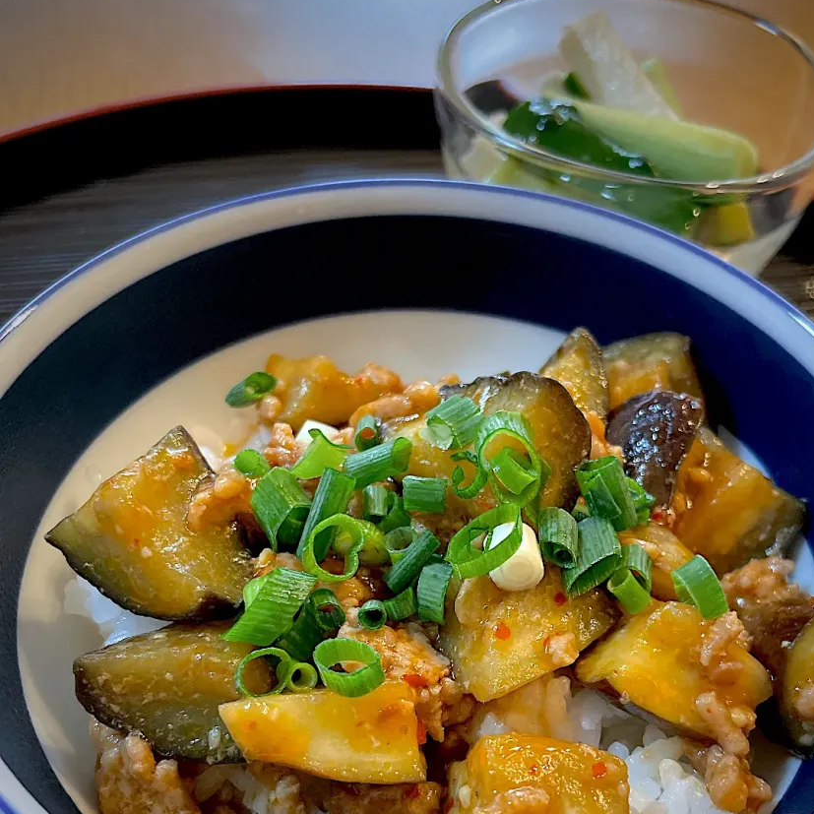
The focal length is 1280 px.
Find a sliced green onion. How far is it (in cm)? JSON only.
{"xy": [324, 508], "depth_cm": 20.6}
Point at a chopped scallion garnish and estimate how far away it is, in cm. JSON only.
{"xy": [273, 607], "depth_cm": 19.0}
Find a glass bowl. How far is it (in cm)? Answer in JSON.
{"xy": [701, 83], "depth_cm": 35.4}
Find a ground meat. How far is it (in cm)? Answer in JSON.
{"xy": [148, 802], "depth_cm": 18.4}
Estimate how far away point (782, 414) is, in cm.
22.9
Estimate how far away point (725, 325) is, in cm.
23.5
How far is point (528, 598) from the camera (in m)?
0.196
